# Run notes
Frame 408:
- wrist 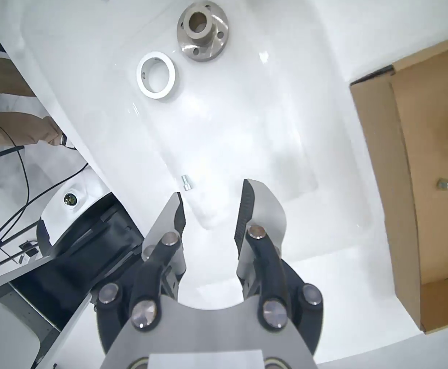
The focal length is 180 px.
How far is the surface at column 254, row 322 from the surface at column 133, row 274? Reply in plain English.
The vector from the surface at column 254, row 322 to the surface at column 133, row 274 has a length of 5.3 centimeters.
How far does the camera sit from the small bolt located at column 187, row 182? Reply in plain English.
In this image, the depth of the small bolt located at column 187, row 182 is roughly 26.0 centimeters.
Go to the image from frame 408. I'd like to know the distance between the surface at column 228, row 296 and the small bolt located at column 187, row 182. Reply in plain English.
The distance separating the surface at column 228, row 296 and the small bolt located at column 187, row 182 is roughly 22.8 centimeters.
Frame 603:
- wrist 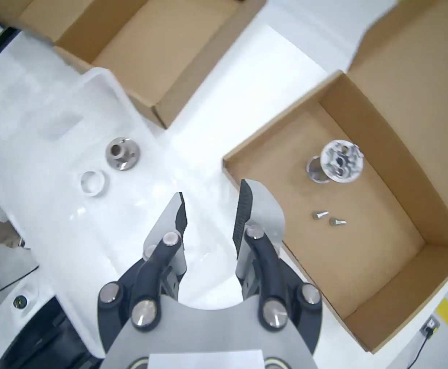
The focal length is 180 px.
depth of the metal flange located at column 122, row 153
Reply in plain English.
The picture puts the metal flange located at column 122, row 153 at a depth of 27.6 centimeters.
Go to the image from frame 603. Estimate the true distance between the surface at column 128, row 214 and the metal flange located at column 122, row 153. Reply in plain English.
The surface at column 128, row 214 and the metal flange located at column 122, row 153 are 10.3 centimeters apart.
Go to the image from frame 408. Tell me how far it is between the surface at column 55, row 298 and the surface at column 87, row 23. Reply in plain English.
From the surface at column 55, row 298 to the surface at column 87, row 23 it is 77.2 centimeters.
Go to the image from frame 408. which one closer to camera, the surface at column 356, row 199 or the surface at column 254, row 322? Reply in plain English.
In the comparison between the surface at column 356, row 199 and the surface at column 254, row 322, the closer to the camera is the surface at column 254, row 322.
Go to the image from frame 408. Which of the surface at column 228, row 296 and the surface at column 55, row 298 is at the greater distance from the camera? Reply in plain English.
When the surface at column 228, row 296 and the surface at column 55, row 298 are compared by camera distance, the farther is the surface at column 55, row 298.
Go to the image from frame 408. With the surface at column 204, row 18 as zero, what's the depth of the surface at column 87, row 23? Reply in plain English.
The range offset of the surface at column 87, row 23 beyond the surface at column 204, row 18 is 2.8 centimeters.
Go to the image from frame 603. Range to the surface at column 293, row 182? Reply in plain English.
Looking through the camera, the surface at column 293, row 182 is about 29.4 centimeters away.
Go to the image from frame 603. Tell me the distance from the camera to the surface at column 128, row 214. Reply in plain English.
From where the picture was taken, the surface at column 128, row 214 is about 28.9 centimeters away.
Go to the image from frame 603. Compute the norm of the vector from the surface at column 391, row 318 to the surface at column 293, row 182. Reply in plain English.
In the real scene, the surface at column 391, row 318 and the surface at column 293, row 182 are separated by 23.1 centimeters, point to point.
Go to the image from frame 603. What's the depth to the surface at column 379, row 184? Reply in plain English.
The distance between the camera and the surface at column 379, row 184 comes out to 28.2 centimeters.
